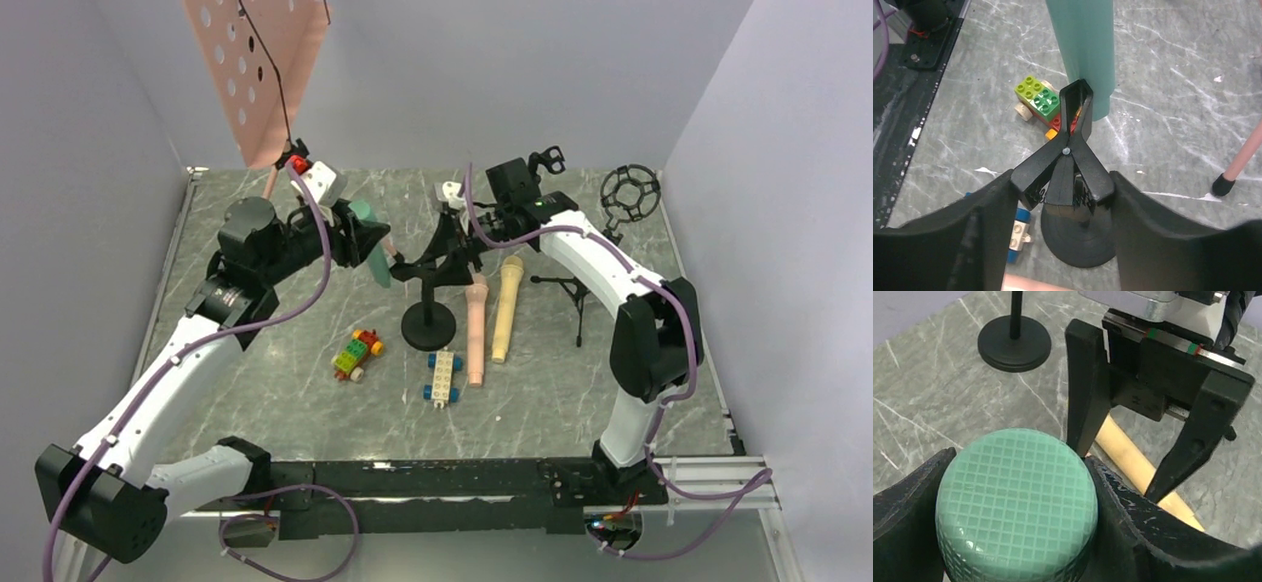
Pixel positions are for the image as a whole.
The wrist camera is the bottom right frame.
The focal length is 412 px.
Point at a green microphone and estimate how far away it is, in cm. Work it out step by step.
Position in the image: (1017, 516)
Endpoints: (936, 510), (1094, 533)
Span in pixels = √((1094 − 936)² + (533 − 510)²) = 160 px
Actual span ≈ 3.6 cm
Depth = focal length × actual span / span in pixels = 412 × 3.6 / 160 = 9.3 cm
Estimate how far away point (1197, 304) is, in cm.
20.0
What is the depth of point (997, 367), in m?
0.623
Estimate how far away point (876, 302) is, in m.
0.602
